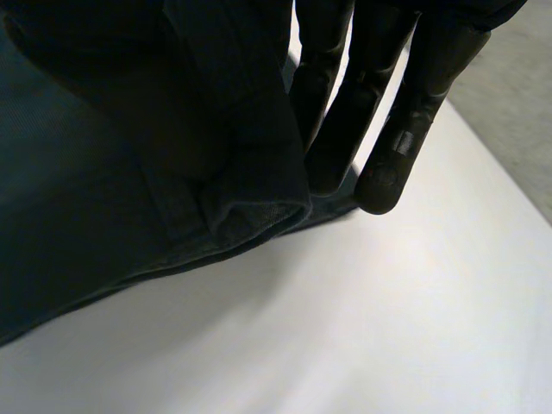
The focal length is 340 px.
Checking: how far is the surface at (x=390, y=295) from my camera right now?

Roughly 34.4 cm.

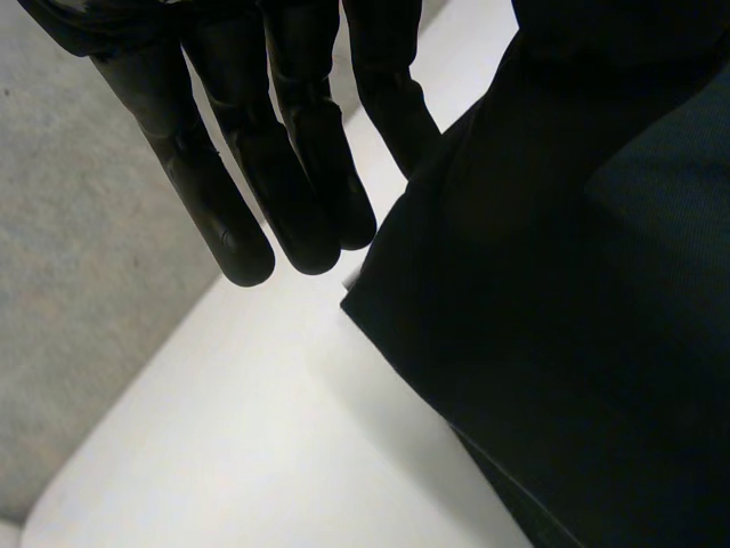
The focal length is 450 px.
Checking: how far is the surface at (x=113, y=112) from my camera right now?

Roughly 54.5 cm.

